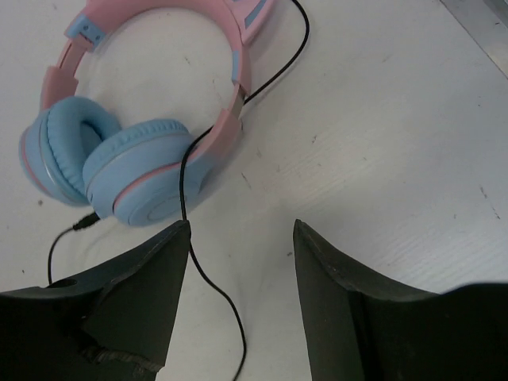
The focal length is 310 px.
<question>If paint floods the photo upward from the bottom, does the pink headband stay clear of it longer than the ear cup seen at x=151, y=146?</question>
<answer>yes</answer>
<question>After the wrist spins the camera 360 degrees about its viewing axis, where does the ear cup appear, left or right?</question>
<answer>left</answer>
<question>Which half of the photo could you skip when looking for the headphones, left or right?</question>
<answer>right</answer>
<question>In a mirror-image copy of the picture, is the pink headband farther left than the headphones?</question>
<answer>yes</answer>
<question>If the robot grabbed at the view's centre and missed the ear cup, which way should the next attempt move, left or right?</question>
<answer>left</answer>
